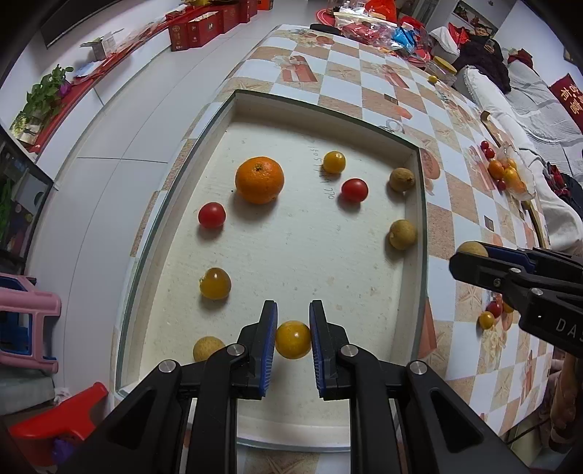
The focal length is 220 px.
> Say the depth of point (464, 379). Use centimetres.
16.8 cm
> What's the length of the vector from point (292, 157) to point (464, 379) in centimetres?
31.1 cm
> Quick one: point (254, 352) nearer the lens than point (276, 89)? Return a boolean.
True
